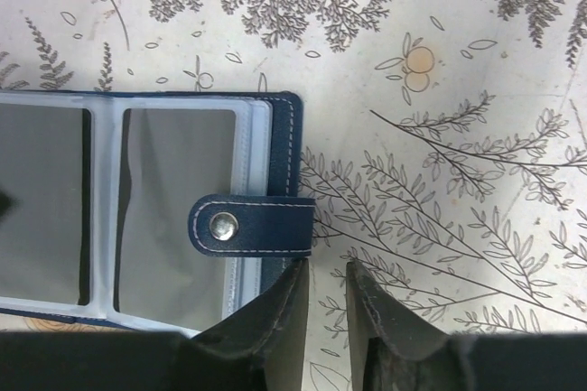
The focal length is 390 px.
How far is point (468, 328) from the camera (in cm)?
14.6
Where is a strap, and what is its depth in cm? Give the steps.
Location: (244, 226)
Edge pixels: (188, 224), (311, 228)
Size in the image = sqrt((311 - 188)**2 + (228 - 224)**2) = 123 px
Actual size ~ 4.2 cm
Distance = focal length * actual size / size in the image = 390 * 4.2 / 123 = 13.3 cm
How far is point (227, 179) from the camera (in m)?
0.145
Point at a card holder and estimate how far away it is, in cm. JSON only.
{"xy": [110, 162], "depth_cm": 16.0}
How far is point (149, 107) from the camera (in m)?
0.152
